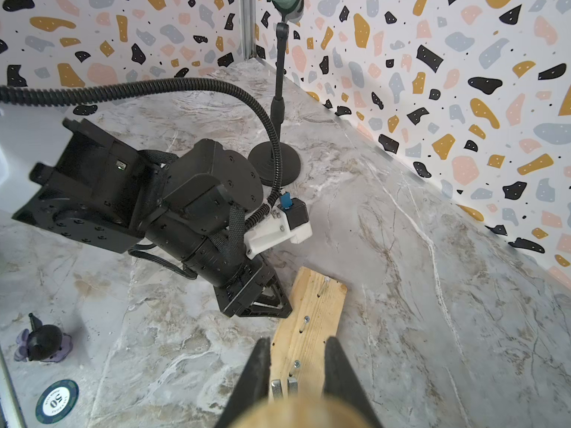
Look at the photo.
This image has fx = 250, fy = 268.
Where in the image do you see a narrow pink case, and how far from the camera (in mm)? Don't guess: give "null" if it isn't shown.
null
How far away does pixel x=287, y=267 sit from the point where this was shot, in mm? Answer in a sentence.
It's roughly 427 mm from the lens.
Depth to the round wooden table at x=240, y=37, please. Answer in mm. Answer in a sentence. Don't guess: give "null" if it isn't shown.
null
